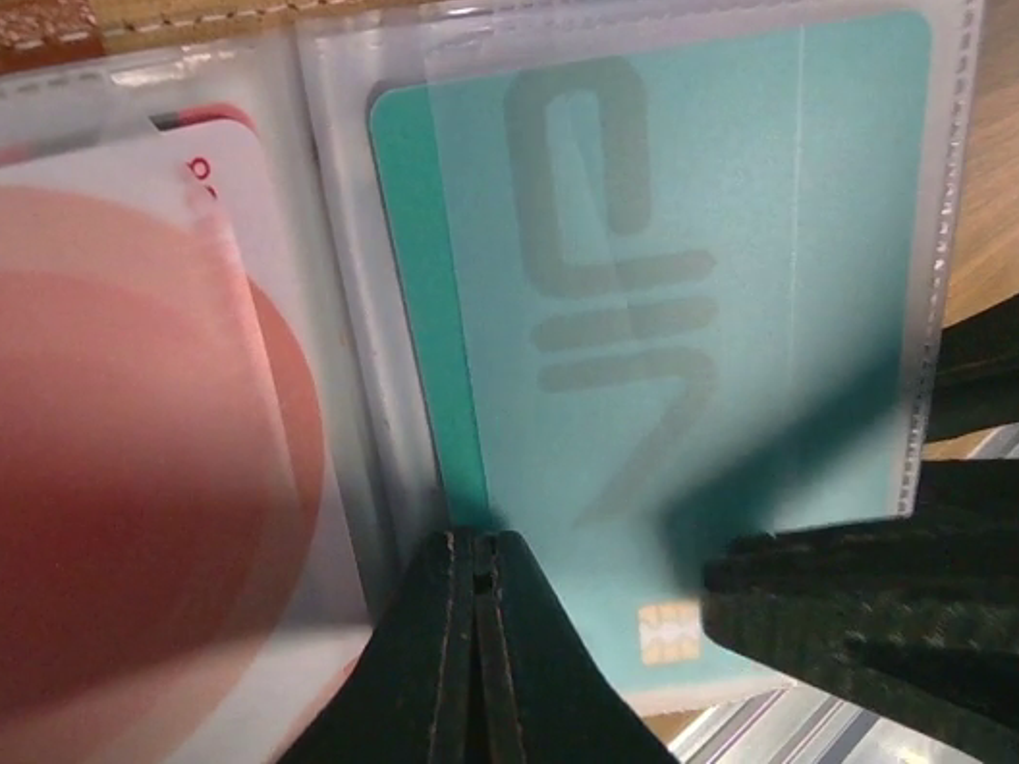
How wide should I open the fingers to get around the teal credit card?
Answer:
about 56 mm
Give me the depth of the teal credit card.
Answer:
about 81 mm
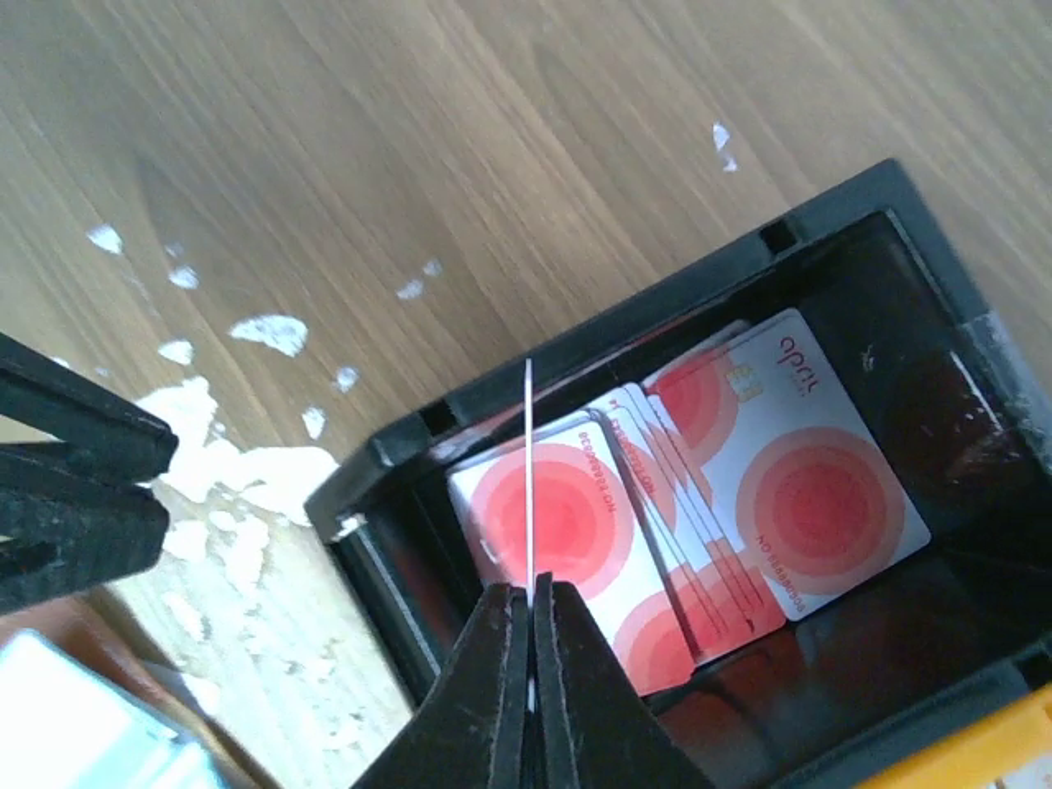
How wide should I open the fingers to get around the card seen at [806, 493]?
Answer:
about 57 mm
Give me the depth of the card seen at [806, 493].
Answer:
about 208 mm
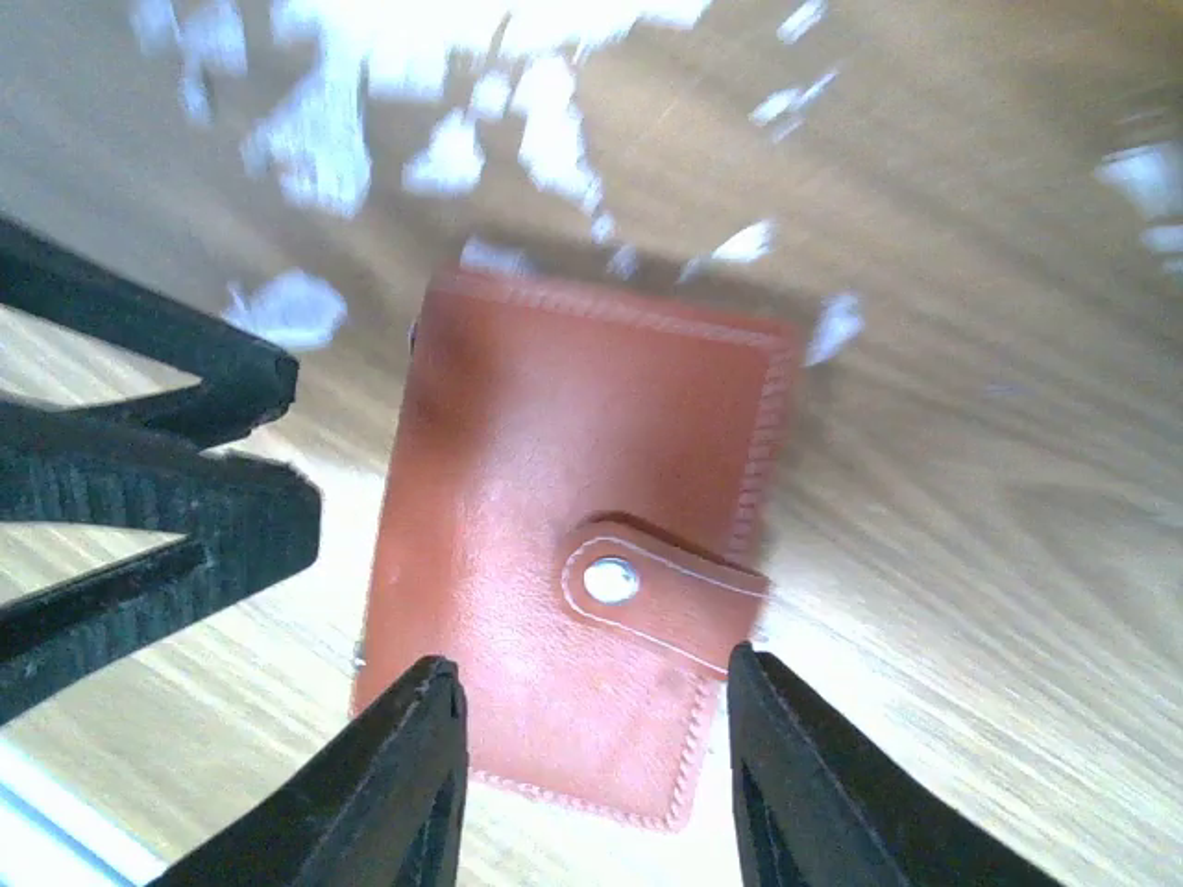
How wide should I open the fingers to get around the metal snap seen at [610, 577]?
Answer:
about 10 mm
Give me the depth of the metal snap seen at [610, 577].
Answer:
about 136 mm
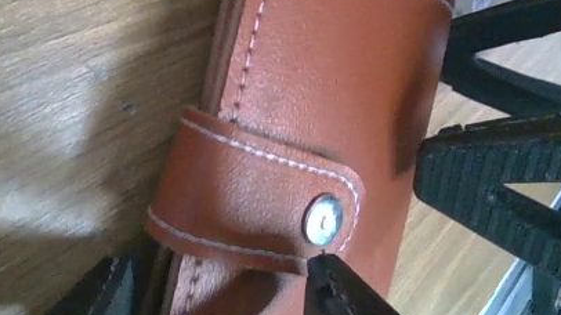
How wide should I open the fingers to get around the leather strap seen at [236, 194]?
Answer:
about 21 mm
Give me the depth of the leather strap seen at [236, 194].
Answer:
about 87 mm
